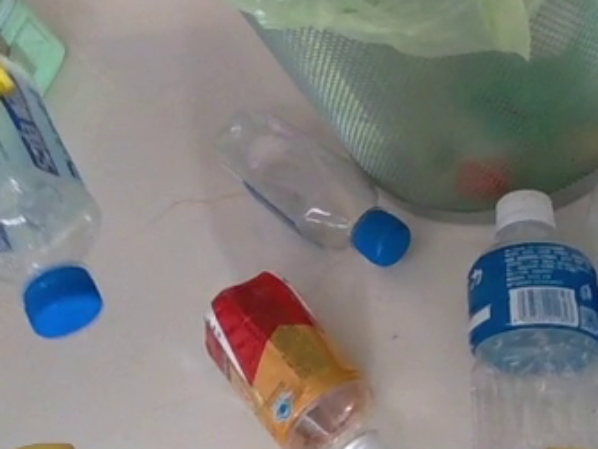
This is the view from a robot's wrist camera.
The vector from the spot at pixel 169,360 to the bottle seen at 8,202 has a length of 0.21 m.
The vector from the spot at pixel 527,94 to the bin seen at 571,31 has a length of 0.04 m.
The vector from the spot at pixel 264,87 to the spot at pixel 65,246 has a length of 0.31 m.
